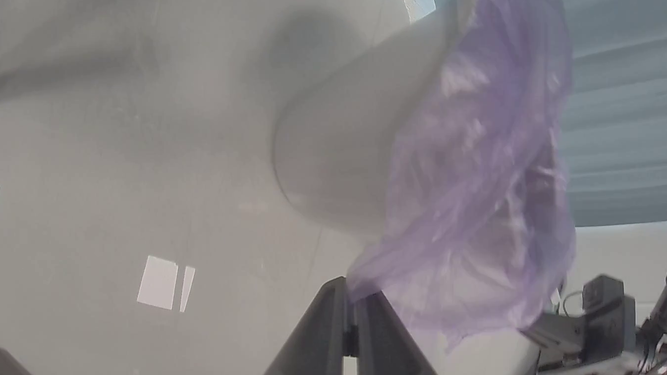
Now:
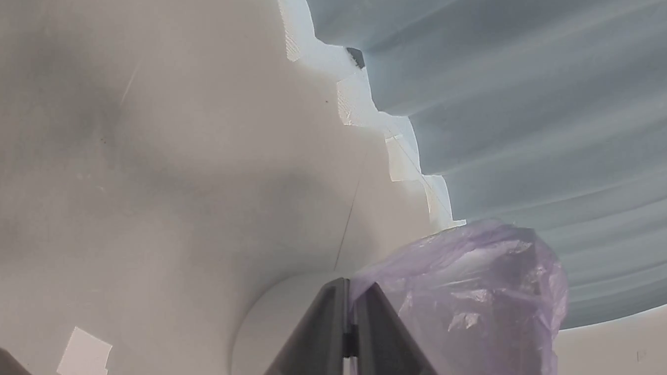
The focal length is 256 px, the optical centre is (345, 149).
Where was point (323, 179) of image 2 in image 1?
[343, 17]
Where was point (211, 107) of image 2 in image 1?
out of view
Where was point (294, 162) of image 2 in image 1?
[315, 1]
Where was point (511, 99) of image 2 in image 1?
out of view
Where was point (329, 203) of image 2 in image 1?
[350, 37]
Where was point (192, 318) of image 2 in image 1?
[240, 107]
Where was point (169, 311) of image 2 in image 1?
[221, 100]
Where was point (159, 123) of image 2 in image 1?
out of view
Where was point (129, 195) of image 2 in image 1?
[185, 18]
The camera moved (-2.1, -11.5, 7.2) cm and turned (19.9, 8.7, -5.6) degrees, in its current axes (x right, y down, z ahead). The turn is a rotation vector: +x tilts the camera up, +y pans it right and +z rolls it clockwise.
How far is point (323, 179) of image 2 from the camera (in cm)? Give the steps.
Match in image 1: (343, 17)
Lens distortion: too large to triangulate
Estimated depth ≈ 36.0 cm
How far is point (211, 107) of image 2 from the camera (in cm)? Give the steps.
Match in image 1: out of view, so can't triangulate
Estimated depth ≈ 25.4 cm
